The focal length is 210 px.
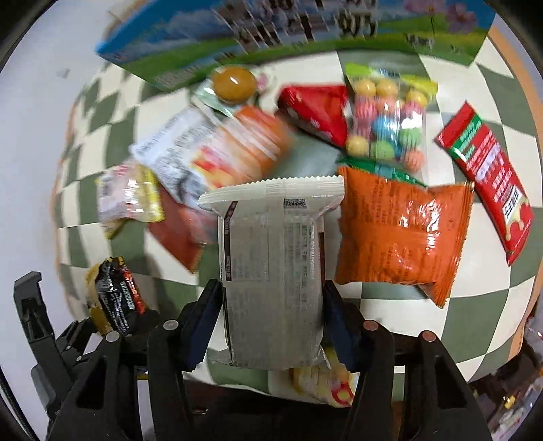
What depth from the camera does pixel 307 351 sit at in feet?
0.31

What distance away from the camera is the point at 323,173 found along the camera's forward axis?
0.16m

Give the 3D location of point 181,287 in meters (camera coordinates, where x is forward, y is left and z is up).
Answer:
(0.210, 0.096, -0.061)

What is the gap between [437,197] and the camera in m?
0.11

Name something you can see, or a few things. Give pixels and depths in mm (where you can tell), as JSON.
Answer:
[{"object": "red pouch", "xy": [315, 112], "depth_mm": 140}, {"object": "long red pack", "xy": [489, 183]}, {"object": "cloth", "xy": [491, 322]}, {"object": "silver-grey packet", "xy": [271, 244], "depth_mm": 98}, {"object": "orange bag", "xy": [400, 237], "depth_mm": 118}, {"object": "jelly cup", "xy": [234, 83], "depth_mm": 149}]

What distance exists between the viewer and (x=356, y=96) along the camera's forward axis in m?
0.13

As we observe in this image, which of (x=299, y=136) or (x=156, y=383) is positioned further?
(x=299, y=136)

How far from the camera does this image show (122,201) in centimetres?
20.9

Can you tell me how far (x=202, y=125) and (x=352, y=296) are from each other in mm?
210

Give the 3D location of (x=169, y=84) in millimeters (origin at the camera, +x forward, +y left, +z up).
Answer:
(167, 109, 164)

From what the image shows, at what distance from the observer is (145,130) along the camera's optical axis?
0.21 metres

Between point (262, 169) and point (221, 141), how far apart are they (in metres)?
0.05

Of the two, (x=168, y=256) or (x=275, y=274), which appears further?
(x=168, y=256)

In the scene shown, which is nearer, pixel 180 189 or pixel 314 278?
pixel 314 278

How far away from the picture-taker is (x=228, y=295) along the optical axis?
10.0 cm

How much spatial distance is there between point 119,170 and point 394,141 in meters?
0.30

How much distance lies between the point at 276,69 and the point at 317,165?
11.1 centimetres

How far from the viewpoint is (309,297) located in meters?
0.10
